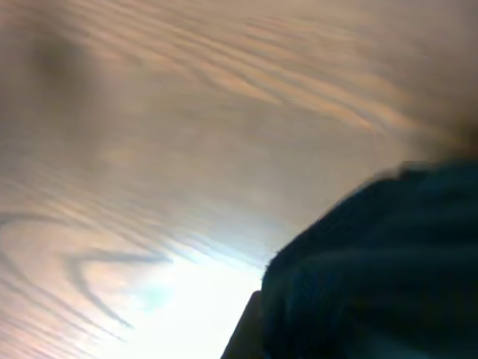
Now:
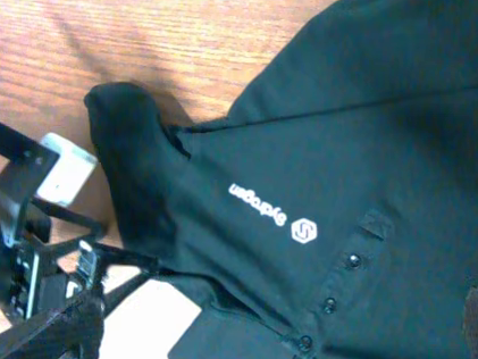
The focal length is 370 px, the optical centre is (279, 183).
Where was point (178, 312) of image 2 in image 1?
[235, 286]
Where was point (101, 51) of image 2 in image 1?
[200, 9]
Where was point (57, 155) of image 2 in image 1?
moved
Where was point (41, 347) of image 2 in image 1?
on the gripper
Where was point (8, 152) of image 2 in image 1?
moved
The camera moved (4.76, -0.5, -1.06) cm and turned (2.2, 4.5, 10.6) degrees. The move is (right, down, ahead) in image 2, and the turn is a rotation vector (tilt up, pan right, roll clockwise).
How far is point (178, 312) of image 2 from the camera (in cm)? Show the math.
In image 1: (235, 286)
Lens distortion: small
Corrected for the turn = (235, 286) rotated by (-2.2, -4.5, -10.6) degrees = (226, 312)
Disparity in x = 226 − 178 = 48 px
Pixels from centre = 226 − 279 = -53 px
Depth = (focal length × move right − pixels from centre × move ahead) ÷ disparity = (370 × 4.76 − (-53) × (-1.06)) ÷ 48 = (1761.2 − 56.18) ÷ 48 = 1705.02 ÷ 48 = 35.5 cm
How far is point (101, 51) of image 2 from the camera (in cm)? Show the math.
In image 1: (200, 9)
Lens distortion: small
Corrected for the turn = (200, 9) rotated by (-2.2, -4.5, -10.6) degrees = (141, 42)
Disparity in x = 141 − 101 = 40 px
Pixels from centre = 141 − 279 = -138 px
Depth = (focal length × move right − pixels from centre × move ahead) ÷ disparity = (370 × 4.76 − (-138) × (-1.06)) ÷ 40 = (1761.2 − 146.28) ÷ 40 = 1614.92 ÷ 40 = 40.4 cm
